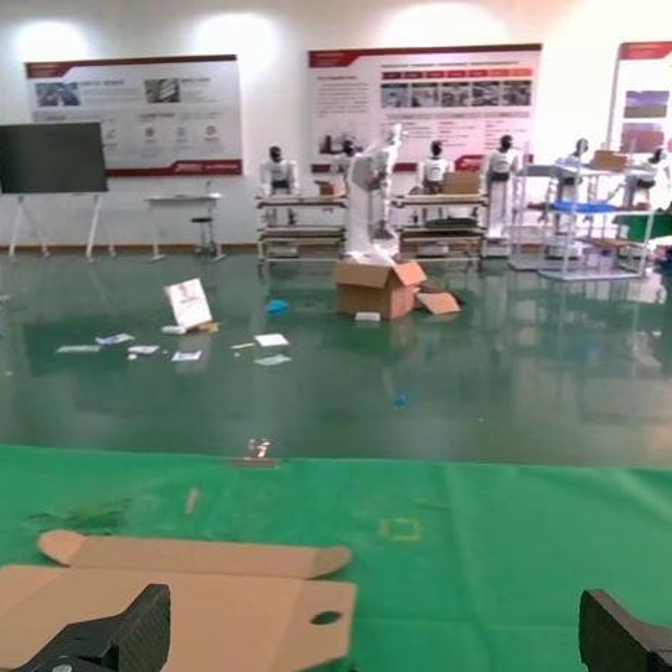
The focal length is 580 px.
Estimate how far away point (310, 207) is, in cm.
681.0
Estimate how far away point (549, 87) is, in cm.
637.0
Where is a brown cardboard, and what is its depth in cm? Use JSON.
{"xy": [382, 289], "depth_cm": 430.1}
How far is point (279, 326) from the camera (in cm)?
444.8
